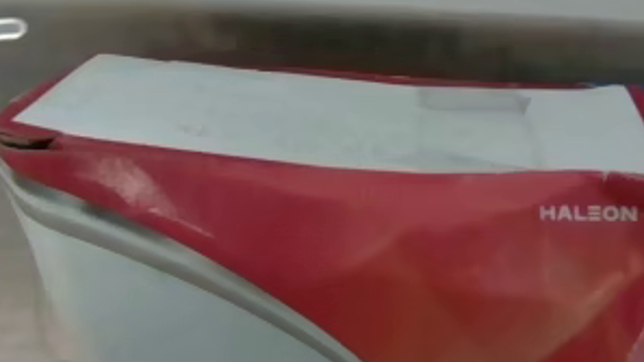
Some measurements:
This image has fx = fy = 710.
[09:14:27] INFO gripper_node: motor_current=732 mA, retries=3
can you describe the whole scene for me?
a creased red and white package fills most of the view, with a curved silver band dividing the two colours and a white strip across the top. the background is a blurry grey and brown surface. the picture is a bit soft, and the package looks dented and torn at one corner.

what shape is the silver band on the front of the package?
it's a long, sweeping curve.

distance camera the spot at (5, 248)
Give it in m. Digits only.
0.122

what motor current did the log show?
732 mA

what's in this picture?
it's a close-up of a worn red and white haleon box with a blank white strip along its top.

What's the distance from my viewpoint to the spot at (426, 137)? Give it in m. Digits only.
0.070

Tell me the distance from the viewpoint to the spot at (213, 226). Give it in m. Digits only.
0.063

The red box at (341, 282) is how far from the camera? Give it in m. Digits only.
0.063

